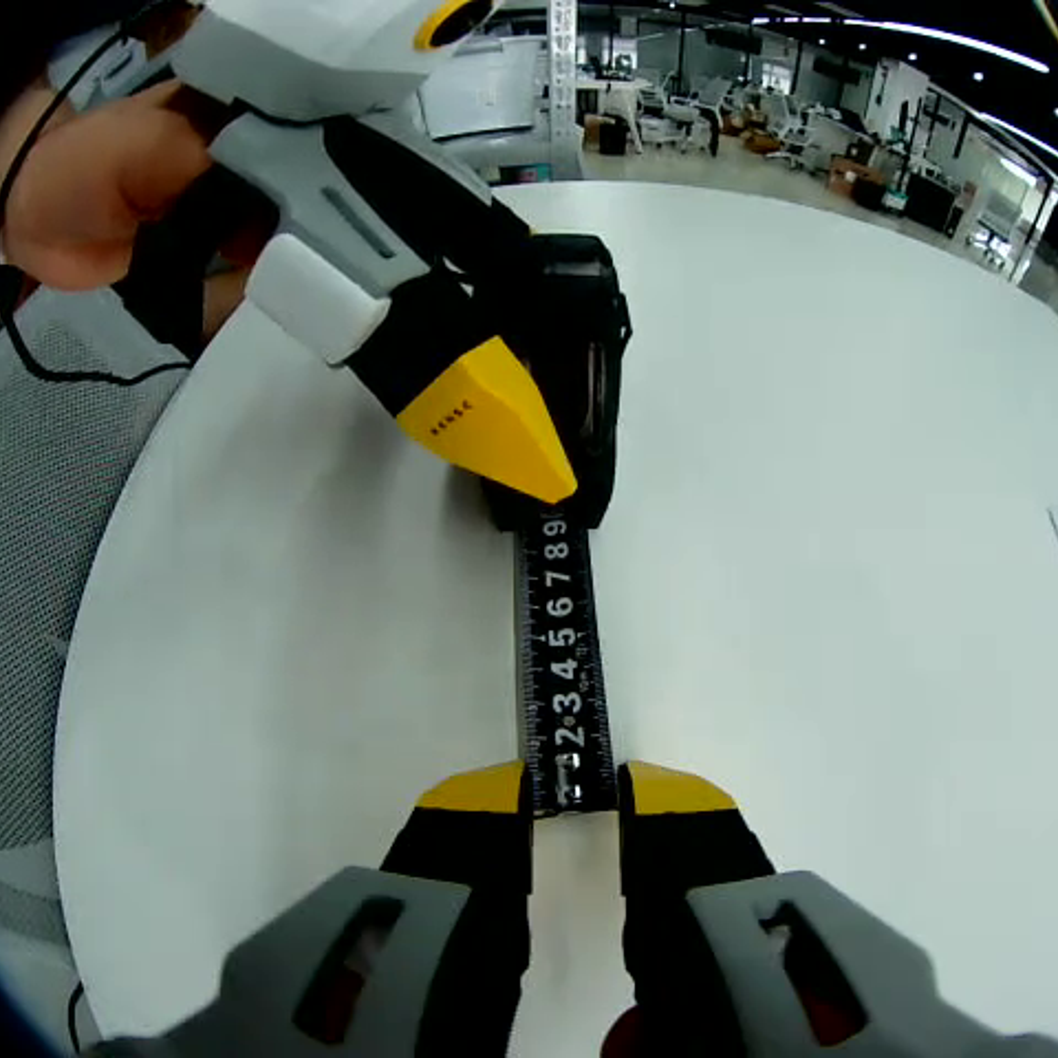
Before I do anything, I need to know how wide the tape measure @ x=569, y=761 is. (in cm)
2.3 cm
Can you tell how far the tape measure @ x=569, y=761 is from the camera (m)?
0.112 m
